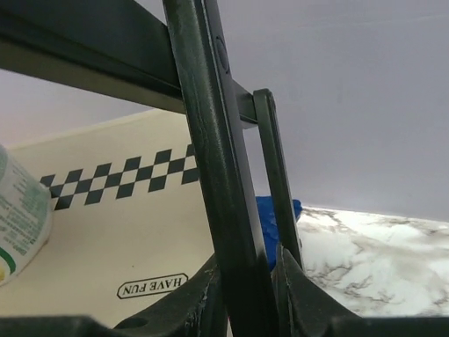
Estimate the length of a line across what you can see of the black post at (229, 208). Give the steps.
True size ≈ 1.5 cm
Edge pixels: (207, 213), (256, 203)
Size in the image = √((256 − 207)² + (213 − 203)²) = 50 px
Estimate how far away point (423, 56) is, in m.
0.278
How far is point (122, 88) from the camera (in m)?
0.083
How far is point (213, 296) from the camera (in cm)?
10.0
